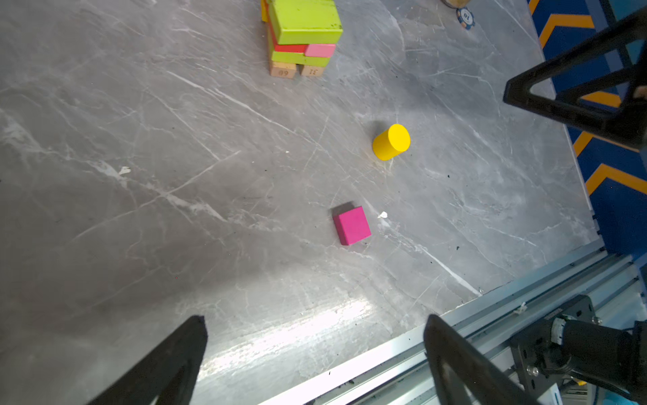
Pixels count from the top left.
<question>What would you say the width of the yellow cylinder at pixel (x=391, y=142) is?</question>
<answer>About 2.8 centimetres across.</answer>
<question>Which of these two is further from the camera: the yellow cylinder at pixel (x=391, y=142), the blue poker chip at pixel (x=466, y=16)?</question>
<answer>The blue poker chip is further.</answer>
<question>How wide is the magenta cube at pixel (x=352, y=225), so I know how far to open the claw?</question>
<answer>It's about 3.3 centimetres across.</answer>
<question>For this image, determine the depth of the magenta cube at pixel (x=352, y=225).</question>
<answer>Maybe 23.0 centimetres.</answer>
